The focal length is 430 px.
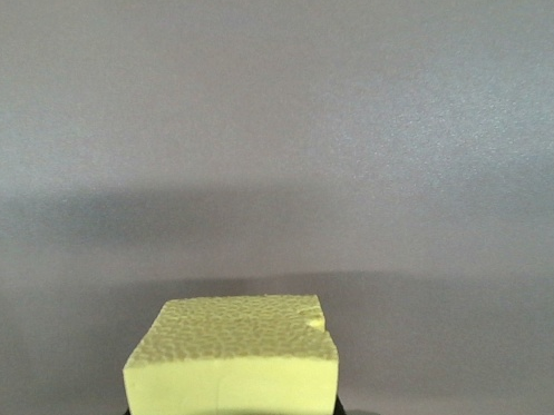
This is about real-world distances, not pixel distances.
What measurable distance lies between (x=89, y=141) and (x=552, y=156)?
0.775 feet

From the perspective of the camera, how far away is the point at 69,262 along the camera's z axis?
23.3cm

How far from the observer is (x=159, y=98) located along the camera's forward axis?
0.224m

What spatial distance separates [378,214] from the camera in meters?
0.223

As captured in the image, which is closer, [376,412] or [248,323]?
[248,323]

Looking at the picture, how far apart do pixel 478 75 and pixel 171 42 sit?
15.4 cm

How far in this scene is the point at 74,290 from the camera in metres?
0.234

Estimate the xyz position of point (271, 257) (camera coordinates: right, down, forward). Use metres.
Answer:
(-0.003, 0.027, 0.227)

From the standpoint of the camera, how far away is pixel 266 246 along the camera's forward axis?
0.227 metres

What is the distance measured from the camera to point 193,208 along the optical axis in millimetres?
228

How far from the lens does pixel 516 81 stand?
0.214 metres

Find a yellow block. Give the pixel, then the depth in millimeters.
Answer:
[232, 365], 112 millimeters

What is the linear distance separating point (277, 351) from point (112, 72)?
17.6cm

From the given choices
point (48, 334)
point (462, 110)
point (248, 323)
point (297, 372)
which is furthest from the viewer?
point (48, 334)

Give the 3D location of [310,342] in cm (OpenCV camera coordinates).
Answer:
(1.0, 3.9, 12.4)

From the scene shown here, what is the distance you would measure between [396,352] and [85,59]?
8.85 inches

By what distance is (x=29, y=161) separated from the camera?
230mm
